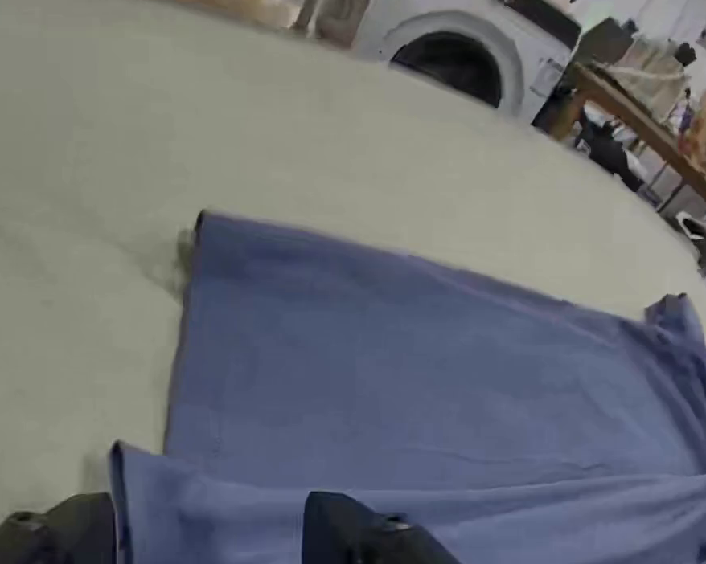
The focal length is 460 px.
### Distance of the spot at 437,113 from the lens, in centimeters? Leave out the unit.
66.0

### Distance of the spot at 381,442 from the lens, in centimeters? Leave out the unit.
21.2

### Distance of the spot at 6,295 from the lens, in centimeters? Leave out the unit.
16.6

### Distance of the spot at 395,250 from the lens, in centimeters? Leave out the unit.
32.9

